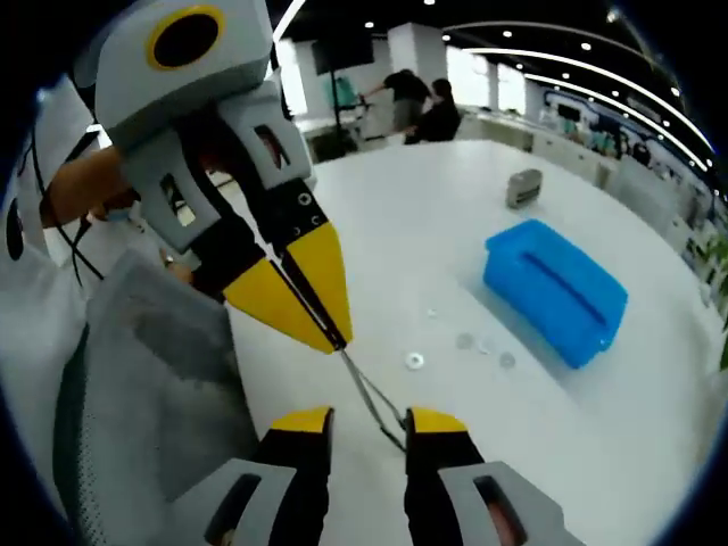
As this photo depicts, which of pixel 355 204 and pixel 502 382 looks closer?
pixel 502 382

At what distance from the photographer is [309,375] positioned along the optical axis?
0.20 metres

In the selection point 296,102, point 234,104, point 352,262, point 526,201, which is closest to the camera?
point 234,104

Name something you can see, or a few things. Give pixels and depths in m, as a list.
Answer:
- blue container [559, 284]: 0.240 m
- washers [416, 362]: 0.204 m
- tweezers [375, 411]: 0.176 m

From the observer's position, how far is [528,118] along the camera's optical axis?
3346 mm

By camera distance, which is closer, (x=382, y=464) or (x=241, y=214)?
(x=382, y=464)

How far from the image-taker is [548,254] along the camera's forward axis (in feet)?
0.83

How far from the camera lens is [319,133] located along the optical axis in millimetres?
1651

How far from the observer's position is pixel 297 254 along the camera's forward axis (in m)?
0.08

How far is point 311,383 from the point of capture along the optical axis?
197 mm

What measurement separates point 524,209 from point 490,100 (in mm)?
5660

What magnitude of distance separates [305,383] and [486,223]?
351mm

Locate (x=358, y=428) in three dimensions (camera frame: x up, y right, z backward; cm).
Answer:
(-11.0, -0.7, -16.7)

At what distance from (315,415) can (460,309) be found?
0.19 meters

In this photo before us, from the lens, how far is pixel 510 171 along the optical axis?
548 millimetres

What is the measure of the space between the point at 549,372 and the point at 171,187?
29.7cm

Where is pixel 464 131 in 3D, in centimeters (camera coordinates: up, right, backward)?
(194.6, 120.0, -233.5)

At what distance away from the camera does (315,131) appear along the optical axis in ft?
5.33
